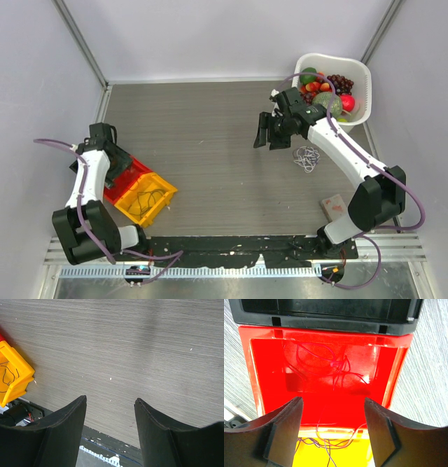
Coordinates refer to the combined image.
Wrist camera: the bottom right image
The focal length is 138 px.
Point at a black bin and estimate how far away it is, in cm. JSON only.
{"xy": [329, 318], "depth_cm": 11.3}
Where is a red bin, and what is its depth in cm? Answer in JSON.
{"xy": [259, 376], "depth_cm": 13.8}
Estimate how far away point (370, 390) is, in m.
0.234
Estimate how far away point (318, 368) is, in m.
0.213
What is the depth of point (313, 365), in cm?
21.1
